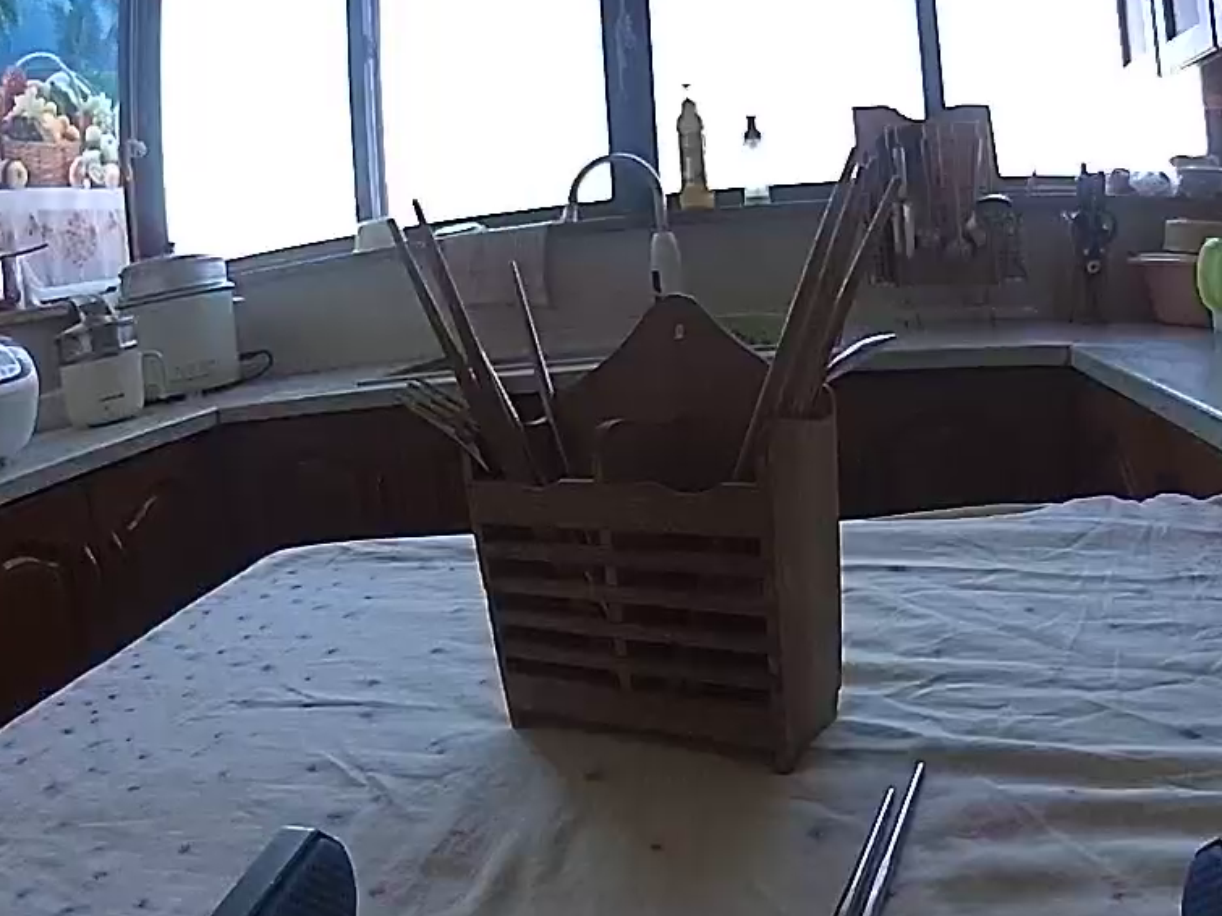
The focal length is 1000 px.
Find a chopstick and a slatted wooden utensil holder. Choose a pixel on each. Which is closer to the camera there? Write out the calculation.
Chopstick: pixel (871, 908), depth: about 29.8 cm
Slatted wooden utensil holder: pixel (646, 609), depth: about 39.9 cm
Comparison: 29.8 < 39.9
Closer to the camera: chopstick
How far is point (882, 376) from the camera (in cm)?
144.3
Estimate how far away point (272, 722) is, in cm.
44.9
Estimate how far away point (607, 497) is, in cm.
38.9
